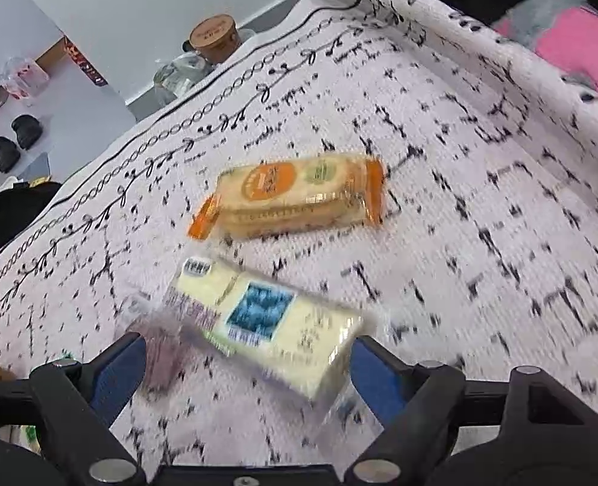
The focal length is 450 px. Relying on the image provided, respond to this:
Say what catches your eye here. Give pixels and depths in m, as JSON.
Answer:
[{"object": "purple pack", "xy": [161, 348], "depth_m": 0.218}, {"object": "yellow pack", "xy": [269, 318], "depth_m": 0.196}, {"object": "orange cracker pack", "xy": [293, 195], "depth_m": 0.219}]

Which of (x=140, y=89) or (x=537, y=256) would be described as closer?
(x=537, y=256)

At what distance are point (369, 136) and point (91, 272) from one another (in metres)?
0.217

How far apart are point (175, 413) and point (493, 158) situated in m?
0.209

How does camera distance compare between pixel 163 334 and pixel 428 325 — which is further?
pixel 163 334

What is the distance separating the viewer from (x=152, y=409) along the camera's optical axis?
22.8 cm

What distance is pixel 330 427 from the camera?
183 mm

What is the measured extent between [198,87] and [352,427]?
0.302 m

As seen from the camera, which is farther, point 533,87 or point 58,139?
point 58,139

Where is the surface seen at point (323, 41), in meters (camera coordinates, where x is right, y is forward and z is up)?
(0.021, 0.305, 0.146)

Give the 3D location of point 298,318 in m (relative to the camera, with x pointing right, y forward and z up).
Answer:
(0.000, 0.190, -0.032)

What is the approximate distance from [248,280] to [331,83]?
146mm

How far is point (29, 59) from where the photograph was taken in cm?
184.3

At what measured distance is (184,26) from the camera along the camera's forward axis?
114.5cm

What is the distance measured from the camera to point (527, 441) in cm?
6.1

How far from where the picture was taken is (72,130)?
57.72 inches

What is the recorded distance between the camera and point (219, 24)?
1.065 m

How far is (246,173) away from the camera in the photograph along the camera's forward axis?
0.243 m
